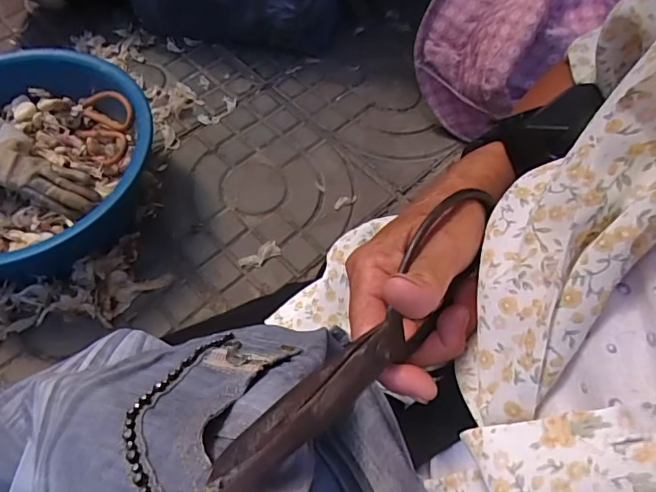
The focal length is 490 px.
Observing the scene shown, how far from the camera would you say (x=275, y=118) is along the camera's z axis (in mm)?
764

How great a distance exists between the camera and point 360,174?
73.2cm

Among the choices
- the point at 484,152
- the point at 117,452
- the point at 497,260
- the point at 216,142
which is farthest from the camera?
the point at 216,142

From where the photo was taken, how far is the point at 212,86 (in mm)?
783

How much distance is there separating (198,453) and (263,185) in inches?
21.46

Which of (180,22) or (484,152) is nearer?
(484,152)

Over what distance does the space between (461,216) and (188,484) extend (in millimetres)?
175

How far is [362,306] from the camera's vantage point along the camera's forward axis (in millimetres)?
250

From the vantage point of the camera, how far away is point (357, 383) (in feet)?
0.722

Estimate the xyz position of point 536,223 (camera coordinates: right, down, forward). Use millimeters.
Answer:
(91, -10, 226)

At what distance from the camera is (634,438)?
0.574 ft

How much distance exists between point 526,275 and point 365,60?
68.9cm

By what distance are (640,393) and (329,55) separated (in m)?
0.748

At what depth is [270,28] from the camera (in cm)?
76.7

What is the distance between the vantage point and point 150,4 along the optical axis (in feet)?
2.465

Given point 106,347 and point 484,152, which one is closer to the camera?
point 484,152

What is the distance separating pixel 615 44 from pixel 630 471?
8.57 inches

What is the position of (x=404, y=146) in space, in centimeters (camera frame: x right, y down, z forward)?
(11.5, -15.5, 75.8)

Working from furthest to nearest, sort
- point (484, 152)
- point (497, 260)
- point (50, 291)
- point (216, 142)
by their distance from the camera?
1. point (216, 142)
2. point (50, 291)
3. point (484, 152)
4. point (497, 260)

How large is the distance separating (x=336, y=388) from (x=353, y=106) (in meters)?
0.635

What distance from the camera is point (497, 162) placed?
0.968 feet

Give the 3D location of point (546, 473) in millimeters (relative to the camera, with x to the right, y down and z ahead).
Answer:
(77, 81, 185)

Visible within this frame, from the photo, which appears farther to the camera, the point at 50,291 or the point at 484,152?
the point at 50,291
